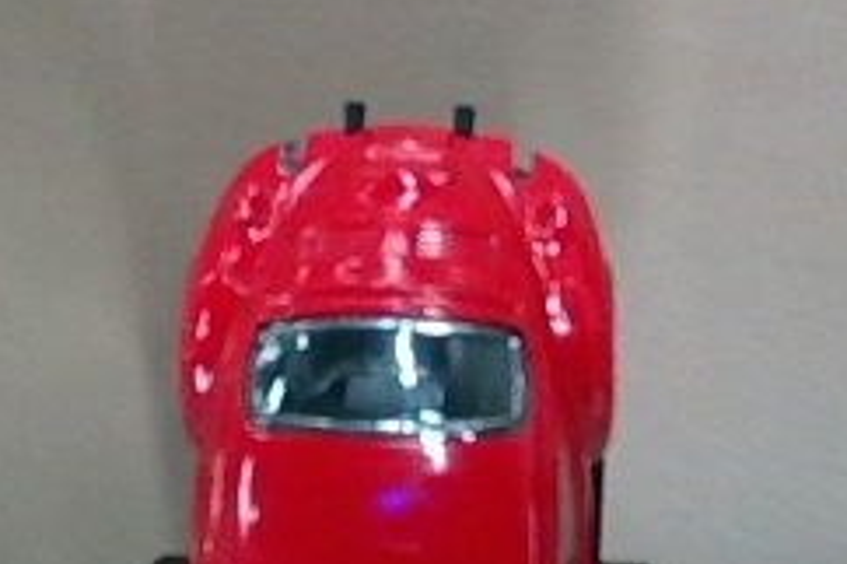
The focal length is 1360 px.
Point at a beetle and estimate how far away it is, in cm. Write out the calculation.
Pixel: (400, 289)
Edge pixels: (194, 542), (596, 542)
Apparent size = 596 − 194 = 402 px
Actual size ≈ 4.1 cm
Depth = focal length × actual size ÷ apparent size = 1360 × 4.1 ÷ 402 = 13.9 cm
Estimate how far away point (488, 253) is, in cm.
13.2
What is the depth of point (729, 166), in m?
0.217
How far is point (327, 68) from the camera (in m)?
0.212
